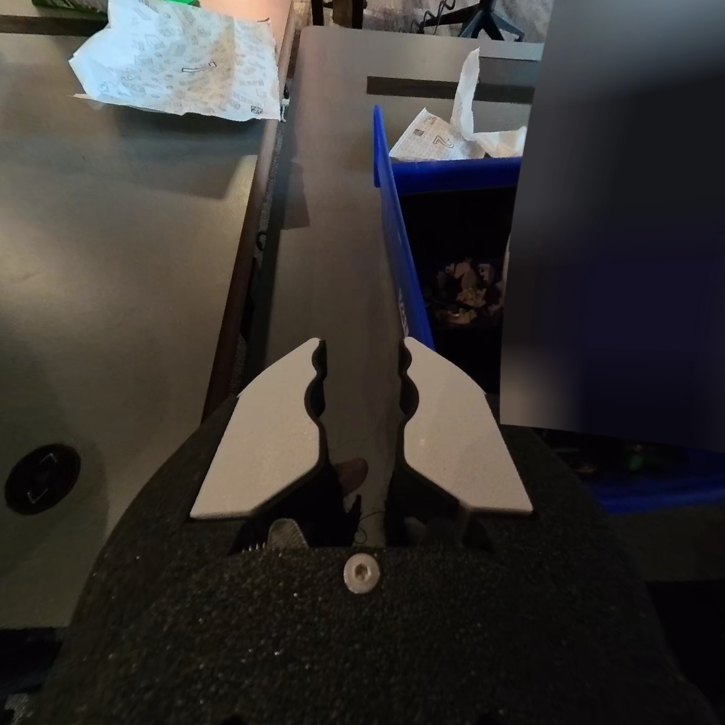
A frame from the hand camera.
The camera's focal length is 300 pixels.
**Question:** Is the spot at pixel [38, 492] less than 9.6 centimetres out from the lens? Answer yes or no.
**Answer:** No

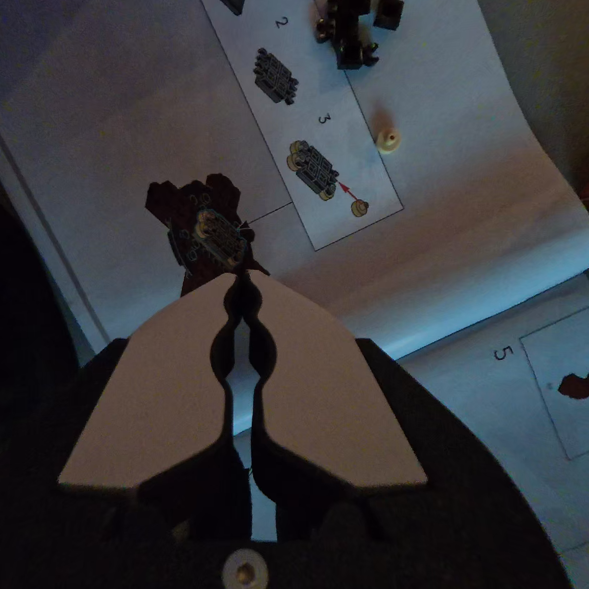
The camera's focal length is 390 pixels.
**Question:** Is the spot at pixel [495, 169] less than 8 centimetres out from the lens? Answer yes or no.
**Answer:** No

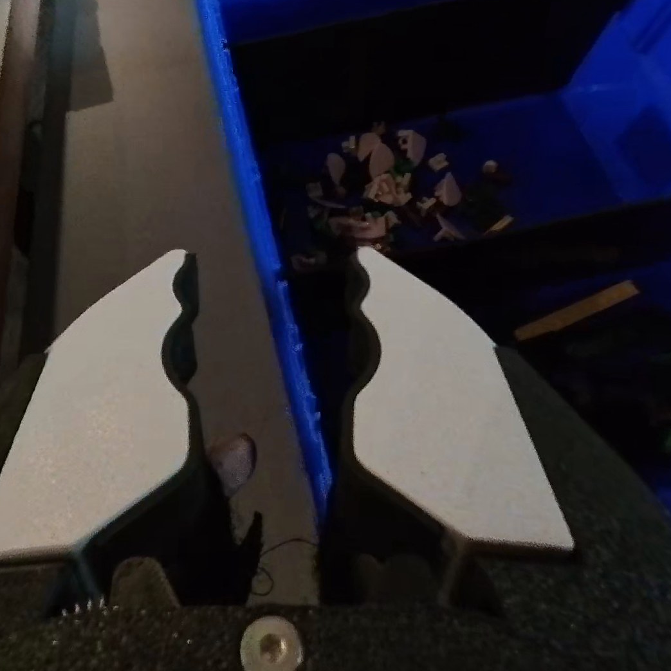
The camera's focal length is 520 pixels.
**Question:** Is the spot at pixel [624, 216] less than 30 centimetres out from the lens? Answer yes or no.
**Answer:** Yes

